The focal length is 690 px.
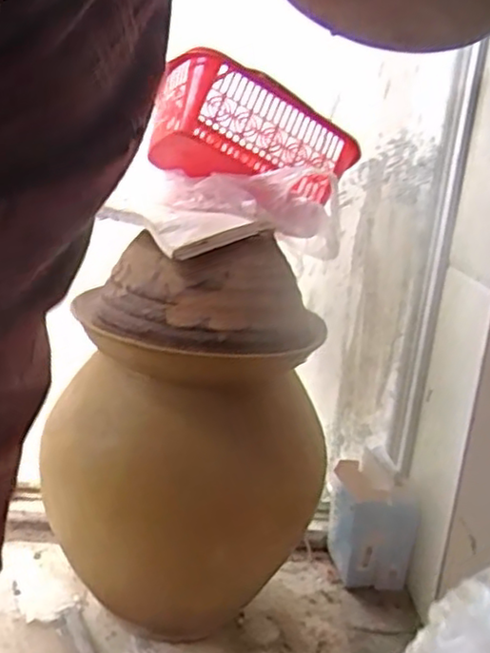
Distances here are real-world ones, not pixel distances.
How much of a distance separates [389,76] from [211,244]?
0.346 meters

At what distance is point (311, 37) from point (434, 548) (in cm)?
63.2

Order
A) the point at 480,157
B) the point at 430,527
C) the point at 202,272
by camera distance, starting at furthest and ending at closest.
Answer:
1. the point at 430,527
2. the point at 480,157
3. the point at 202,272

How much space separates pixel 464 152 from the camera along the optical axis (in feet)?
2.578

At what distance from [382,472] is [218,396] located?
0.310m

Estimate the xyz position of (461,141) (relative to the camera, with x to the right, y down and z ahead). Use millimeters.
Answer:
(256, -219, 789)

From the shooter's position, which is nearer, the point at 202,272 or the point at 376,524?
the point at 202,272

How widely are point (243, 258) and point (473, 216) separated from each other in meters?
0.286

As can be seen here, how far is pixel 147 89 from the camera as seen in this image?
0.220 metres

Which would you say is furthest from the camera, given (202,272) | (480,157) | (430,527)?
(430,527)

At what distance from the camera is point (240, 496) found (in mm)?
666

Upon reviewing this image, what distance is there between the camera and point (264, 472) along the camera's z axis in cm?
67.5

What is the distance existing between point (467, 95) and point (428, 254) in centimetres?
20.2

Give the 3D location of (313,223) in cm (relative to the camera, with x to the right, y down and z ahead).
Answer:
(6.6, -9.9, 65.7)

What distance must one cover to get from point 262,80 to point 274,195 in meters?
0.112

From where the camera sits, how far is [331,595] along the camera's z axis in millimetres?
869

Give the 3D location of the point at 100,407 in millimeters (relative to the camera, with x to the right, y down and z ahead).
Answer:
(-137, 76, 674)

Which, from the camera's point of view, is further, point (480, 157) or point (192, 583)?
point (480, 157)

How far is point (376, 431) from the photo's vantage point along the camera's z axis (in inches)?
38.12

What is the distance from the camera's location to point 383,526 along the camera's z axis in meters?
0.857

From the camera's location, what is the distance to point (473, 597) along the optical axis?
0.299 feet

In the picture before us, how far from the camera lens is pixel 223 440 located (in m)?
0.659

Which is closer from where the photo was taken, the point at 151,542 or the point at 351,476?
the point at 151,542
